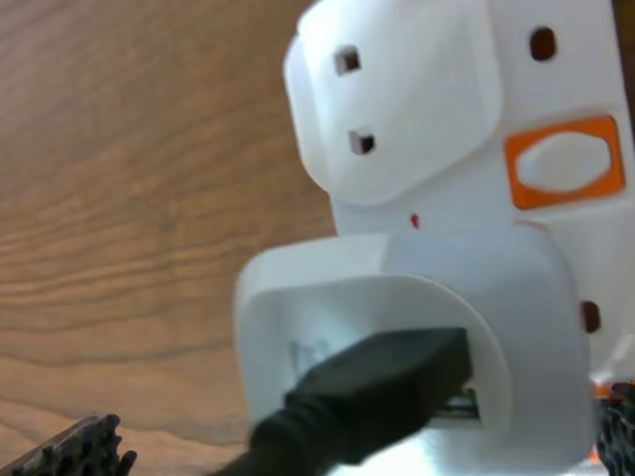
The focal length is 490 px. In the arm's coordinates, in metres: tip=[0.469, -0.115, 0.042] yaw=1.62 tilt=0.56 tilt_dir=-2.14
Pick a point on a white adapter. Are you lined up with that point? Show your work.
White adapter: at (339, 290)
Where the gripper would land: (421, 368)
Offset right in the picture ≈ 0.003 m
Offset up in the picture ≈ 0.031 m
Picture right, in the arm's axes = (cos(yaw), sin(yaw)) = (cos(1.62), sin(1.62)) = (-0.049, 0.999)
Picture up, in the arm's axes = (-sin(yaw), cos(yaw)) = (-0.999, -0.049)
Move = offset right · picture right + offset up · picture up = 0.003 · (-0.049, 0.999) + 0.031 · (-0.999, -0.049) = (-0.031, 0.001) m
Target = tip + move = (0.469, -0.115) + (-0.031, 0.001) = (0.438, -0.114) m
Distance to move = √((-0.031)² + 0.001²) = 0.031 m
Lined up (within 0.02 m)? 0.031 ≥ 0.02, so no
